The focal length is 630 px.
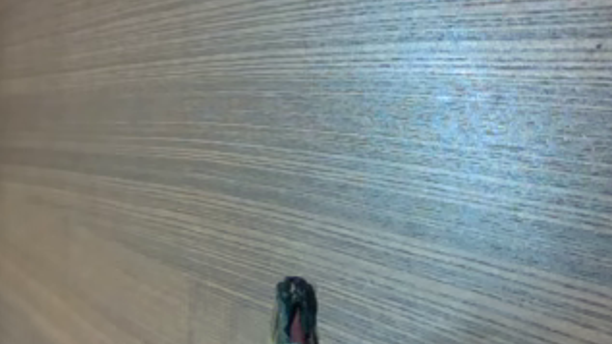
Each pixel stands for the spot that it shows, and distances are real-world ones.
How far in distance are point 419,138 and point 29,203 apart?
1.231 ft

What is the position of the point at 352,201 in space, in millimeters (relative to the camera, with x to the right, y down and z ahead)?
(17, 11, 235)

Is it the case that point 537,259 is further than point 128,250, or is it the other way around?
point 128,250

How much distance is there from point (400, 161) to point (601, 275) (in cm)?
7.5

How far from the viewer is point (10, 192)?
1.705ft

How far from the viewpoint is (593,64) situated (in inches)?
6.69

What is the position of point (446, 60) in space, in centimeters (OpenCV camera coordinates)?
(4.5, -3.6, 20.4)

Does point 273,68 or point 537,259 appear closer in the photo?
point 537,259

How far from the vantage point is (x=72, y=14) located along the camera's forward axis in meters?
0.42

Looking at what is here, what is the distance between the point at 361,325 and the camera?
23.3 centimetres

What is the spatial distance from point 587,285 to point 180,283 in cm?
21.1

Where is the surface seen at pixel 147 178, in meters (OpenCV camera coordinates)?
(-0.088, 0.004, 0.348)

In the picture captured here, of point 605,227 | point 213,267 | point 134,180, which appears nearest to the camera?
point 605,227

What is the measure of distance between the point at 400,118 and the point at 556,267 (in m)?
0.07

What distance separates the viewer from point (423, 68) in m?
0.21

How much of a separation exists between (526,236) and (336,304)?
8.4 centimetres

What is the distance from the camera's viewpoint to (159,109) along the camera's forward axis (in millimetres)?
337

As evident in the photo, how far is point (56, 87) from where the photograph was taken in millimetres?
440

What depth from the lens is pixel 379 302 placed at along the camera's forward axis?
0.742 ft

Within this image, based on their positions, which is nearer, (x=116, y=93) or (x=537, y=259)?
(x=537, y=259)

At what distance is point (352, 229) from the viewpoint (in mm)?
235

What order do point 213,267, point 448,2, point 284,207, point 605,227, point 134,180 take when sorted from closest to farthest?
point 605,227 → point 448,2 → point 284,207 → point 213,267 → point 134,180

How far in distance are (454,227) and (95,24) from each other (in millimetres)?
285
